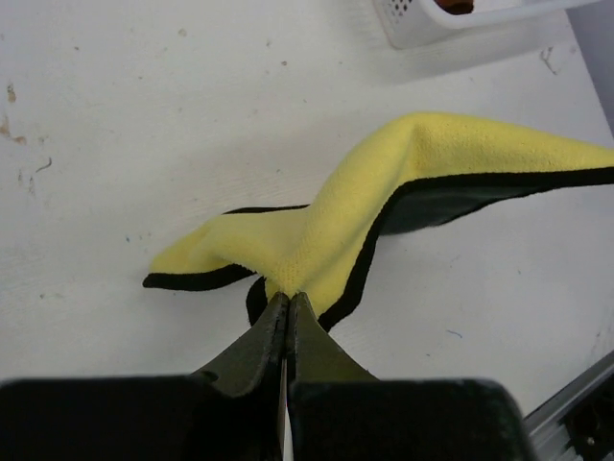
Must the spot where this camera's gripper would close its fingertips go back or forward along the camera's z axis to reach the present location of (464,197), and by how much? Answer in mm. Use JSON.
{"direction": "forward", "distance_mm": 87}

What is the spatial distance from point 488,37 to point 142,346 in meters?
0.599

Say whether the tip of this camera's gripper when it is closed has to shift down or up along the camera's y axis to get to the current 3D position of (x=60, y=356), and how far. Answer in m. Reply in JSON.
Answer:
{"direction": "down", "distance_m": 0.075}

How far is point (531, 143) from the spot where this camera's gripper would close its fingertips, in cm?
15.8

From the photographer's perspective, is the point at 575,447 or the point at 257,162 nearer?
the point at 257,162

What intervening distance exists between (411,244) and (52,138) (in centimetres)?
37.1

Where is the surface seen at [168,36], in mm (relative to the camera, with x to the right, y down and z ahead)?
(-144, -196, 369)

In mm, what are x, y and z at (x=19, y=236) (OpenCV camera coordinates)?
(-239, 3, 301)

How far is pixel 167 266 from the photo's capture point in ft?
1.080

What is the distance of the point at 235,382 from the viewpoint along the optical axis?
2.60 inches

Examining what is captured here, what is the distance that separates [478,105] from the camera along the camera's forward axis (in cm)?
51.2

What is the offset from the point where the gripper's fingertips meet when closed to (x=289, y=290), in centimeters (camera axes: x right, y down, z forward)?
(-0.1, -0.3, -0.5)

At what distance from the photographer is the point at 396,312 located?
0.416 metres

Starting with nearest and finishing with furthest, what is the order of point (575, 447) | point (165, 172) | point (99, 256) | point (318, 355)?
point (318, 355), point (99, 256), point (165, 172), point (575, 447)

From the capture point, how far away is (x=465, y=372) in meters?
0.438

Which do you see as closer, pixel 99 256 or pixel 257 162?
pixel 99 256

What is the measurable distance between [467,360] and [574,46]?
1.822ft

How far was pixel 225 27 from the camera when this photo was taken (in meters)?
0.393

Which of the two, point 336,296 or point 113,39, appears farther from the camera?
point 113,39

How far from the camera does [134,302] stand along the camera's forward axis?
324 millimetres

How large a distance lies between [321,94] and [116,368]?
34.1 centimetres

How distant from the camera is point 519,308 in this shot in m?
0.483

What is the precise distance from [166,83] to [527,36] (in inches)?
21.48

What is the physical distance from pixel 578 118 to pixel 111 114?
0.662m

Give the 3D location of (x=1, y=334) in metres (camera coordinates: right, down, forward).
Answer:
(-0.242, 0.078, 0.287)

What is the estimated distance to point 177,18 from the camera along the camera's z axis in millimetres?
375

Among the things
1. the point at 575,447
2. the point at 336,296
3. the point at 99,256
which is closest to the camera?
the point at 336,296
